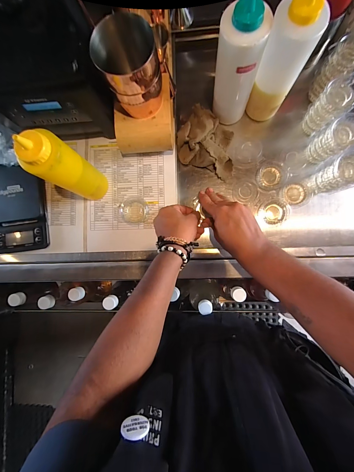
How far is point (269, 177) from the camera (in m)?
0.470
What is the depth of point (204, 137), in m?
0.474
